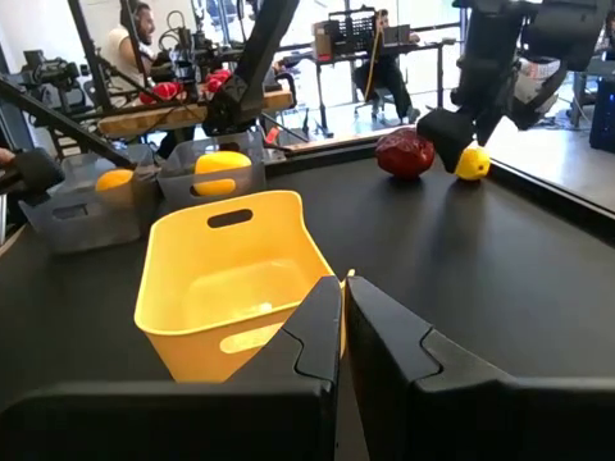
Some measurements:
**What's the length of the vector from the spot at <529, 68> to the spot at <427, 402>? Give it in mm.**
507 millimeters

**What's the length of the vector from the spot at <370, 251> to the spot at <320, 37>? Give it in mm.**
3167 millimeters

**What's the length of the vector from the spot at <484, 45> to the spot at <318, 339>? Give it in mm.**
483 millimeters

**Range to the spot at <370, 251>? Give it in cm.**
45.1 centimeters

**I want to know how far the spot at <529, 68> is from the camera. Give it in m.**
0.456 meters

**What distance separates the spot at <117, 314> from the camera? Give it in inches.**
15.9 inches

